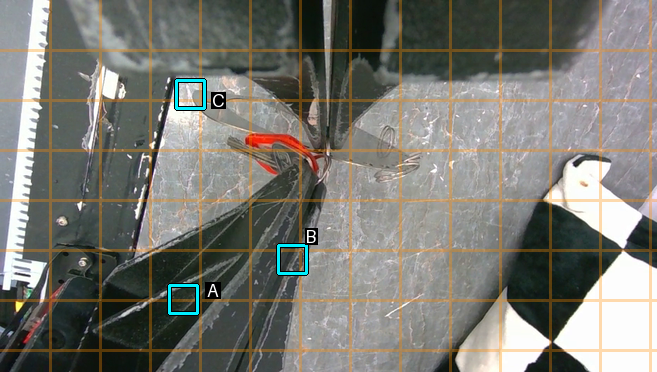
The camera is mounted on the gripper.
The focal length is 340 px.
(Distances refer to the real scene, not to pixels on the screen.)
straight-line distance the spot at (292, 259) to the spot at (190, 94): 12.5 inches
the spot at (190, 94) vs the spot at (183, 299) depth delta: 10.3 inches
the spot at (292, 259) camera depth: 3.9 inches
